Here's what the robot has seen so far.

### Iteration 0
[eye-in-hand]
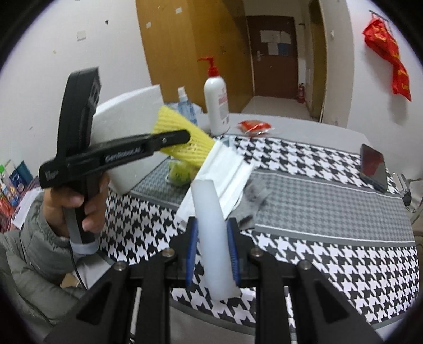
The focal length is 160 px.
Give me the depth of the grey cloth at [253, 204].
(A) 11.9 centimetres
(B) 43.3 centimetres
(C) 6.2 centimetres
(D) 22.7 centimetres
(D) 22.7 centimetres
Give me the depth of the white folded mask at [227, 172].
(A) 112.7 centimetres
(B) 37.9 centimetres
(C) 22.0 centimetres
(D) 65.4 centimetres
(C) 22.0 centimetres
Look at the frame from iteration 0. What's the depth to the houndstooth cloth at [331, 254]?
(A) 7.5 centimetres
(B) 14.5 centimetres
(B) 14.5 centimetres

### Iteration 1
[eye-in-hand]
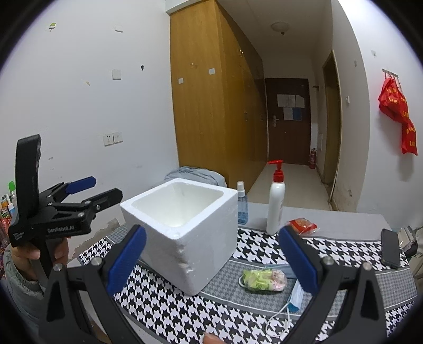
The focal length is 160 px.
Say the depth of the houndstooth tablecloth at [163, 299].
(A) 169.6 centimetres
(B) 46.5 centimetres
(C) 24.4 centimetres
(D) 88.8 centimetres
(C) 24.4 centimetres
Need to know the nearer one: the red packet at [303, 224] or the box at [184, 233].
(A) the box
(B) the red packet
(A) the box

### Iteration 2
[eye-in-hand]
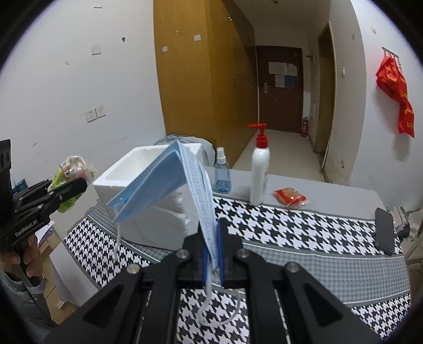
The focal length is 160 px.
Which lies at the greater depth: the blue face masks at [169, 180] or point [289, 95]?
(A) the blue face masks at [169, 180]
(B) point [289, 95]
(B) point [289, 95]

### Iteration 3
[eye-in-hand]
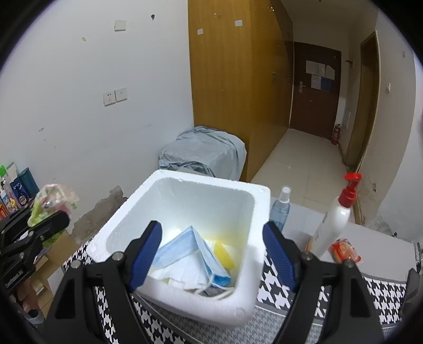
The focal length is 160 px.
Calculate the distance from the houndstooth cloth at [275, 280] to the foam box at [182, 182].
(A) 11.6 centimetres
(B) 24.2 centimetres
(B) 24.2 centimetres
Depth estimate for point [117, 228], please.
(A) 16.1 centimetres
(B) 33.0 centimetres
(A) 16.1 centimetres
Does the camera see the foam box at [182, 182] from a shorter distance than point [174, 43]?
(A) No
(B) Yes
(B) Yes
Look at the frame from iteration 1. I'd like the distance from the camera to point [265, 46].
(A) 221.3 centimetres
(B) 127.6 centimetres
(A) 221.3 centimetres
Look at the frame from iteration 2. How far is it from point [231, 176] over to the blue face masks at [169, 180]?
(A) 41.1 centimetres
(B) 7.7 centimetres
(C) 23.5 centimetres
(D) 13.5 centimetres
(A) 41.1 centimetres
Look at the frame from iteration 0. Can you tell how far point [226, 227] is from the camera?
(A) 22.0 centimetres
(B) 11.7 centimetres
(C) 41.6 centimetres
(B) 11.7 centimetres
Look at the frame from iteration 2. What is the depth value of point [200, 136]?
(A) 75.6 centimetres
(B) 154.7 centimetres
(B) 154.7 centimetres
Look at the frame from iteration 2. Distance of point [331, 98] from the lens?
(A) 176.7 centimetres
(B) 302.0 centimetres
(A) 176.7 centimetres
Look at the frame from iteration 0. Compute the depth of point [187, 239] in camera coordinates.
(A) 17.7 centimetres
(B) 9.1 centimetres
(B) 9.1 centimetres
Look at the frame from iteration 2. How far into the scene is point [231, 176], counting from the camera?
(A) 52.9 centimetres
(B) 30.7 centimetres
(A) 52.9 centimetres
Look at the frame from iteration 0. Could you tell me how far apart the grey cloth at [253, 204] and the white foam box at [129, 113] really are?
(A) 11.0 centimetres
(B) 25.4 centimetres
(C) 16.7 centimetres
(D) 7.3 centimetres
(B) 25.4 centimetres
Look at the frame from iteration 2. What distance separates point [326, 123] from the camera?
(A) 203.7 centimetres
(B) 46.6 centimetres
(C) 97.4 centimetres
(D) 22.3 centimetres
(A) 203.7 centimetres
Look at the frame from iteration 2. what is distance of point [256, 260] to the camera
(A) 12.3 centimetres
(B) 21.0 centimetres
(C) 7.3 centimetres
(C) 7.3 centimetres
